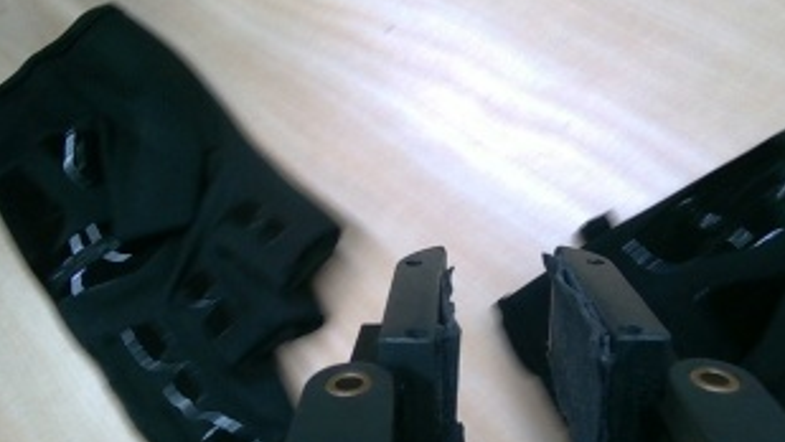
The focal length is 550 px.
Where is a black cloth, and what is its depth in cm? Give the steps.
Location: (176, 245)
Endpoints: (65, 322), (264, 160)
Span in pixels = √((264 − 65)² + (322 − 160)²) = 257 px
Physical span ≈ 9.2 cm
Depth = focal length × physical span ÷ span in pixels = 550 × 9.2 ÷ 257 = 19.7 cm
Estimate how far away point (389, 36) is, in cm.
23.9
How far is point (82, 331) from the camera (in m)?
0.197
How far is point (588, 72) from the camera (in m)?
0.217
